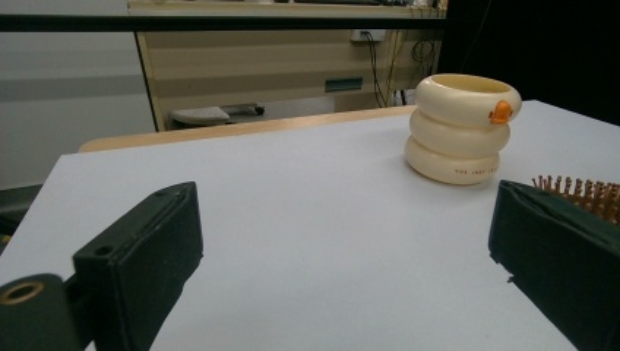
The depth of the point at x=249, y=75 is 1436 millimeters.
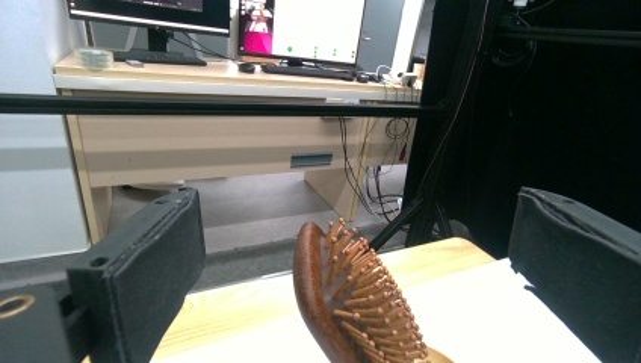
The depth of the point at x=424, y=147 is 1409 millimeters.
